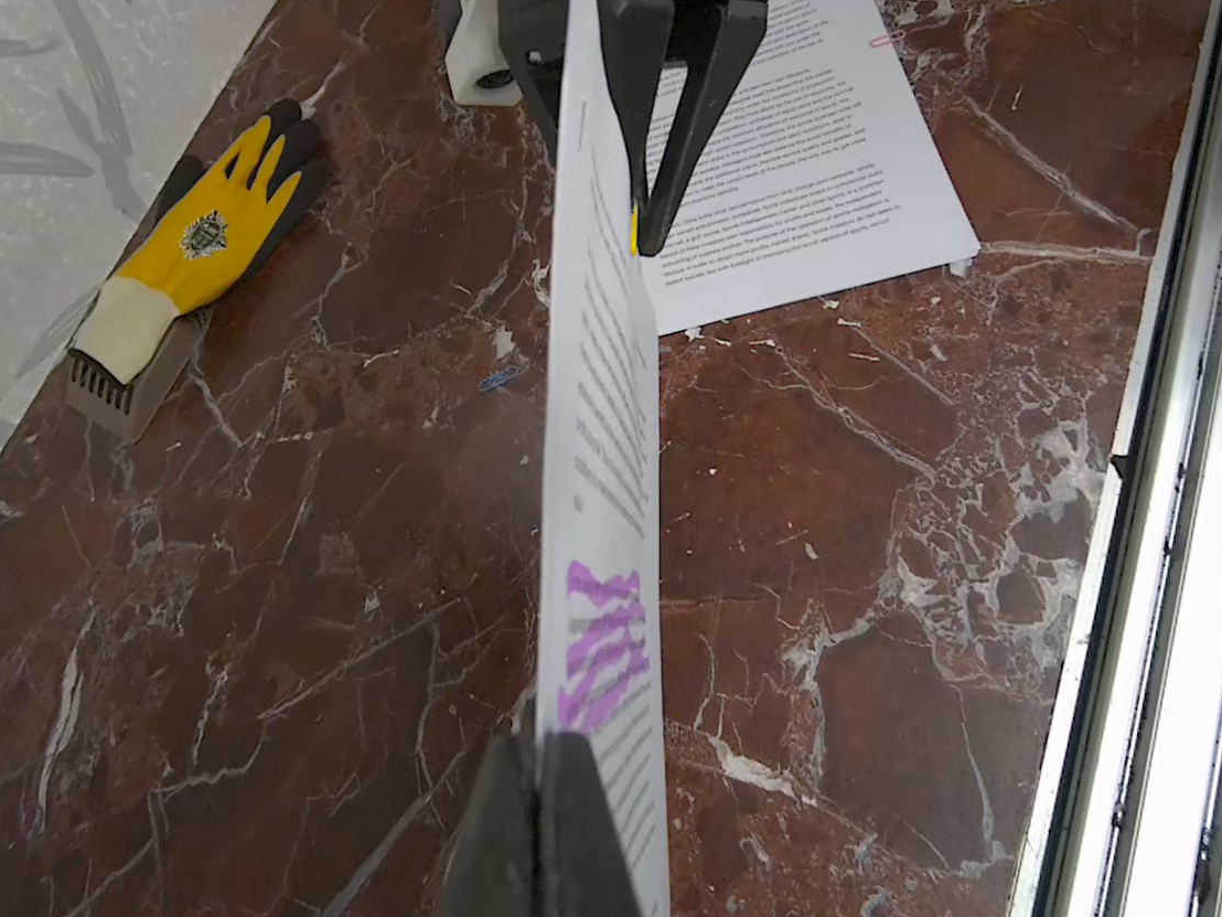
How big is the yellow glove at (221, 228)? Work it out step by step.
Actual size ≈ 23.1 cm
Opposite edges: (92, 358), (318, 132)
Size in the image = √((318 − 92)² + (358 − 132)²) = 320 px
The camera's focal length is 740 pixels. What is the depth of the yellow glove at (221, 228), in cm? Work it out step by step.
Distance = focal length × actual size ÷ size in the image = 740 × 23.1 ÷ 320 = 53.4 cm
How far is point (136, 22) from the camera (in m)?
0.63
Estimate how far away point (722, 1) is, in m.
0.22
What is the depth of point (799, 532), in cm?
40.0
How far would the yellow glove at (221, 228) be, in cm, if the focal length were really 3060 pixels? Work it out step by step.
Distance = focal length × actual size ÷ size in the image = 3060 × 23.1 ÷ 320 = 220.9 cm
